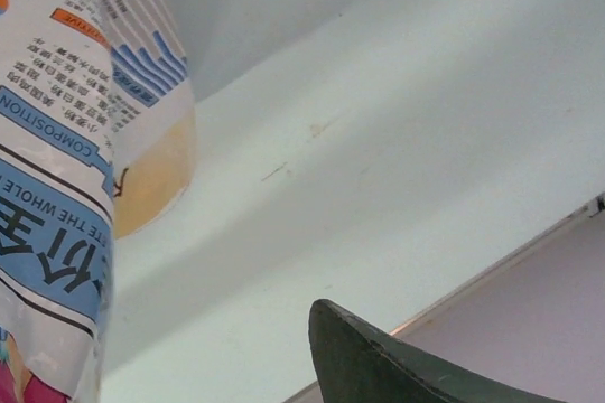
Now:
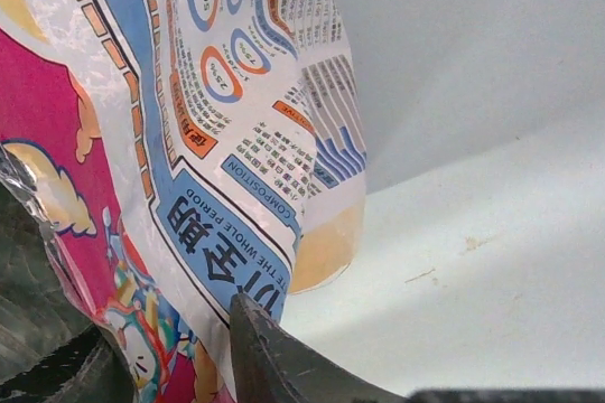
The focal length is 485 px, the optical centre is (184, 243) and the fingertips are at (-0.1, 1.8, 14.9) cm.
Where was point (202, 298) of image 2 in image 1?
out of view
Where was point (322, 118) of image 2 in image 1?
[129, 24]
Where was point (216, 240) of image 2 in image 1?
out of view
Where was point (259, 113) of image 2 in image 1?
[33, 27]
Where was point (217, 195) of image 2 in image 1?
out of view
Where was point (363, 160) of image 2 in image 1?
[184, 66]
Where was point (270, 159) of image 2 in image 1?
[55, 85]
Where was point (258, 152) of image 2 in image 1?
[37, 79]
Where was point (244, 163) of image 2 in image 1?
[21, 96]
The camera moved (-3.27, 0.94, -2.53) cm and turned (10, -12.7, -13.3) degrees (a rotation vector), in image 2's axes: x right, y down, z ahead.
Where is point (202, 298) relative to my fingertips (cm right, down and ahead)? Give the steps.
Match in image 1: out of view, so can't triangulate
Estimated depth ≈ 14.7 cm
Right of the camera = (x - centre x) × depth / focal length = (202 - 184) × 14.7 / 485 = 0.5 cm
Down from the camera = (y - centre y) × depth / focal length = (298 - 243) × 14.7 / 485 = 1.7 cm
Offset = (right, down, depth) - fingertips = (0.5, 1.7, 14.7) - (-0.1, 1.8, 14.9) = (0.6, -0.1, -0.2) cm
Between the fingers? yes
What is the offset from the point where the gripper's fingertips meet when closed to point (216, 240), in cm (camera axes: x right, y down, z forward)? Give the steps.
Match in image 1: out of view, so can't triangulate
Estimated depth ≈ 15.5 cm
Right of the camera = (x - centre x) × depth / focal length = (216 - 184) × 15.5 / 485 = 1.0 cm
Down from the camera = (y - centre y) × depth / focal length = (240 - 243) × 15.5 / 485 = -0.1 cm
Offset = (right, down, depth) - fingertips = (1.0, -0.1, 15.5) - (-0.1, 1.8, 14.9) = (1.1, -1.9, 0.6) cm
Between the fingers? no
